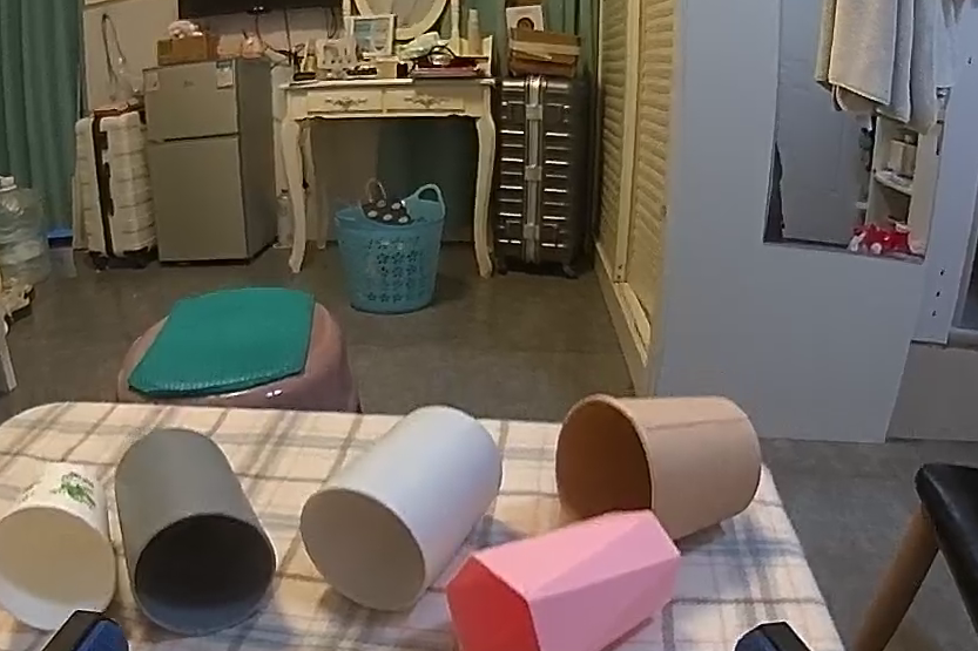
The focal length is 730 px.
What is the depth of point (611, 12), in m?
2.149
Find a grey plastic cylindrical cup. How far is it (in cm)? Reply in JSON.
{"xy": [191, 546], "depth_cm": 36.8}
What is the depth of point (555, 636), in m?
0.271
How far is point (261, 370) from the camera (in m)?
0.707
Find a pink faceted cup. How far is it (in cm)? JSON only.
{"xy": [559, 604], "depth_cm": 27.4}
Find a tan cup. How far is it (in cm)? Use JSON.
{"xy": [659, 469], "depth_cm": 33.4}
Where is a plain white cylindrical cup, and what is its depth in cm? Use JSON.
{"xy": [400, 522], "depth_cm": 31.8}
